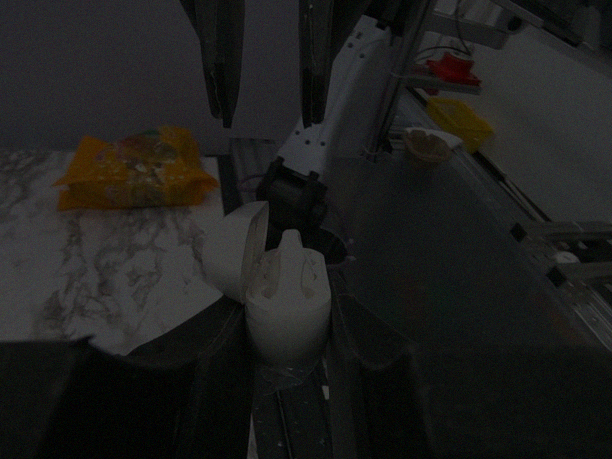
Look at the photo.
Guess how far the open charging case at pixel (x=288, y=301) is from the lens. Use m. 0.098m.
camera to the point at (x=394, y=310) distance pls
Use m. 0.527m.
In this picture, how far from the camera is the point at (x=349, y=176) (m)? 0.751m.
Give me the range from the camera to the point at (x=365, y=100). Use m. 0.741m.
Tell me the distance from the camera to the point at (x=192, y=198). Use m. 0.585m.
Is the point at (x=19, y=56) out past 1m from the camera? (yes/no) No.
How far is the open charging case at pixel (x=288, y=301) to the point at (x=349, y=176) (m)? 0.672m.
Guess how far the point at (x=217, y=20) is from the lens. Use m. 0.080m.
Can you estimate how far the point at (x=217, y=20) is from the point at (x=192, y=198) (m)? 0.530m.
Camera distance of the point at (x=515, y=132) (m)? 2.572m.
